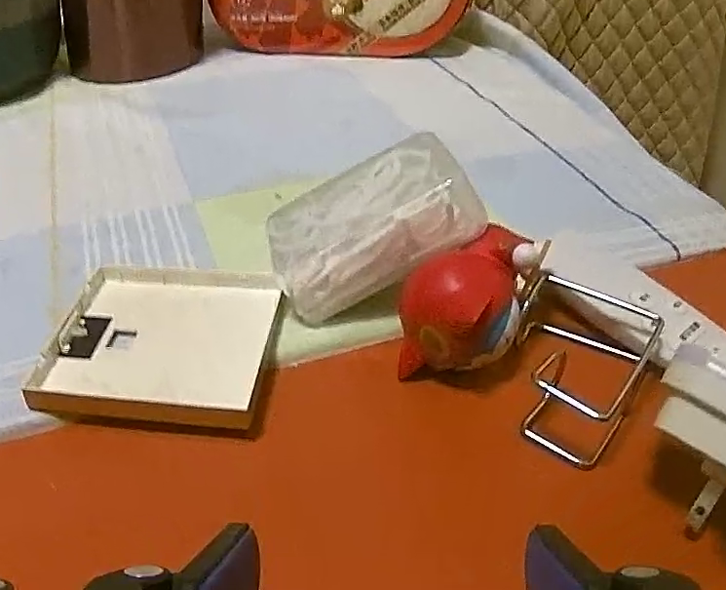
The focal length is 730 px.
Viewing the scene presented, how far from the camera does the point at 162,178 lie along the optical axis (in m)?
0.40

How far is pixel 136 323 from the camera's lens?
291 millimetres

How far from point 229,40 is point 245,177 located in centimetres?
25.1

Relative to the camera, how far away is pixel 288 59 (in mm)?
555

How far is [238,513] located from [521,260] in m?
0.14

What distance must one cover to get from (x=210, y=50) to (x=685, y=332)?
445mm

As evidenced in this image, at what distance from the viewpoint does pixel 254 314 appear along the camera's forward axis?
0.30 m

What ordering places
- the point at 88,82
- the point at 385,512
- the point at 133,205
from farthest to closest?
the point at 88,82 → the point at 133,205 → the point at 385,512

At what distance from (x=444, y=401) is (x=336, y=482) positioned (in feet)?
0.18

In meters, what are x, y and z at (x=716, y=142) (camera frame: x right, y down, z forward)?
(0.492, -0.223, 0.922)

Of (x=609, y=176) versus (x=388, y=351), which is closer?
(x=388, y=351)

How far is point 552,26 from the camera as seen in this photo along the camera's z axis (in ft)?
2.24

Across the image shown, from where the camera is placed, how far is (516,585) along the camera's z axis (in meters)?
0.20

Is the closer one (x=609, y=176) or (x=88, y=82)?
(x=609, y=176)

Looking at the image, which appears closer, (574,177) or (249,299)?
(249,299)

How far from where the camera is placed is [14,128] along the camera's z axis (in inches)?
17.80

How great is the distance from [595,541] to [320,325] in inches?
5.49

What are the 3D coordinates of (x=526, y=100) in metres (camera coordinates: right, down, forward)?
(0.116, -0.142, 0.504)

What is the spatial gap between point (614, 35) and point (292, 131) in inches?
18.29

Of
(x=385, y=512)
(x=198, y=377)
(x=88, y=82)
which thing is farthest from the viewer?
(x=88, y=82)

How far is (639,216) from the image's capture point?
14.88 inches

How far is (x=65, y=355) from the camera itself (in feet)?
0.89

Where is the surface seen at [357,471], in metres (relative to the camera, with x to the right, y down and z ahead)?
(-0.002, 0.059, 0.240)
